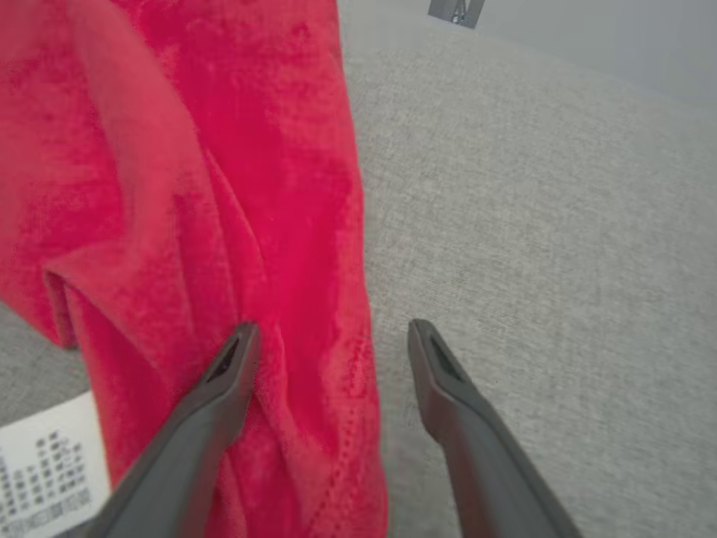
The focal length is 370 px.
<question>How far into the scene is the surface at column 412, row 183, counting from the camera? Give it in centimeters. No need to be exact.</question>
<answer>15 centimeters</answer>
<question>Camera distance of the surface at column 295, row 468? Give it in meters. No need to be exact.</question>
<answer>0.08 meters</answer>
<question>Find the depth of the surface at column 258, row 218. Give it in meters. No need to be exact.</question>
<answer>0.13 meters</answer>
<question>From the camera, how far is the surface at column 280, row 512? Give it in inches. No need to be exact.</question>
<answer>3 inches</answer>
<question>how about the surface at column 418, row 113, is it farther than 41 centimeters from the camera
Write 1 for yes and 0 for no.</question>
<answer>0</answer>
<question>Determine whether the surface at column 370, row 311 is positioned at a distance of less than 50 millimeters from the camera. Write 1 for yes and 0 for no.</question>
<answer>0</answer>
